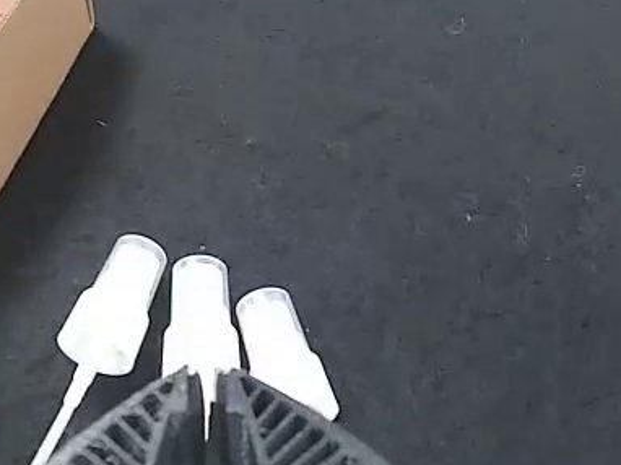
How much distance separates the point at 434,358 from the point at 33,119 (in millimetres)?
173

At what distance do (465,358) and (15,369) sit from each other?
0.139 metres

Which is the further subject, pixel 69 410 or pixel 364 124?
pixel 364 124

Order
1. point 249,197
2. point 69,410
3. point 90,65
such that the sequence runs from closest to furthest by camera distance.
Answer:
point 69,410 < point 249,197 < point 90,65

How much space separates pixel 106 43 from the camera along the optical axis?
31.1 cm

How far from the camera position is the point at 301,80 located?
0.302 m

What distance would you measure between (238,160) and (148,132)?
3.7 cm

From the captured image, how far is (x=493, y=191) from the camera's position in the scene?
0.270 meters

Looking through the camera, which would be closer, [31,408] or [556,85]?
[31,408]

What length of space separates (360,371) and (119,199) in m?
0.106

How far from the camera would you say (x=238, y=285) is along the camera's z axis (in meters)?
0.241

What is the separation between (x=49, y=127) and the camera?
0.281m

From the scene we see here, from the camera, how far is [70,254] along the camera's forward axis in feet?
0.805

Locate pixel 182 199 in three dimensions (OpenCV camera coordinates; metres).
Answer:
(-0.046, -0.012, 0.262)

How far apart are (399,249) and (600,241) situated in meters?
0.069

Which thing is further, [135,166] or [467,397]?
[135,166]

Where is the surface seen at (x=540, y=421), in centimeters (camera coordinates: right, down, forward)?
(6.7, 5.6, 21.7)

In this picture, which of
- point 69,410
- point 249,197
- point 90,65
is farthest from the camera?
point 90,65

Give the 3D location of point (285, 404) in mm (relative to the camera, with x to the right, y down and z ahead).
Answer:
(-4, 28, 118)

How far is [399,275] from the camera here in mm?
246

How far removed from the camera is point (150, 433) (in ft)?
0.355

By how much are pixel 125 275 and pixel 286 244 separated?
0.057 metres

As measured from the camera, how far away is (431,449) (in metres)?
0.210
